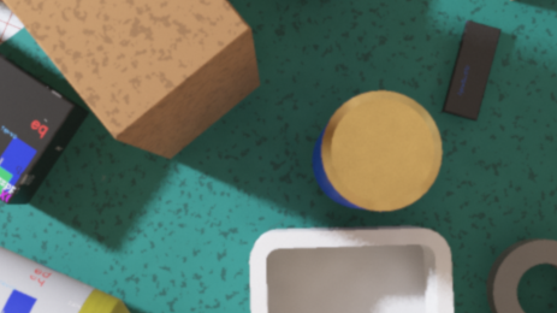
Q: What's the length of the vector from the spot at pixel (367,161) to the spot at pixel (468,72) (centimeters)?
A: 15.4
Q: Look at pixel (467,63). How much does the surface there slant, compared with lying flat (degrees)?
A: 0
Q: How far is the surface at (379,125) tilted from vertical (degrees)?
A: 90
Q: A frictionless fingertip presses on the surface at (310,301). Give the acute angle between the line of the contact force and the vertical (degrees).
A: 0
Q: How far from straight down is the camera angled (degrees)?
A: 2
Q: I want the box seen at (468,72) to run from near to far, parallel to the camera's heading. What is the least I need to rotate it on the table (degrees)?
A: 16
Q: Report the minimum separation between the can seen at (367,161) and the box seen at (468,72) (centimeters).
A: 2.8
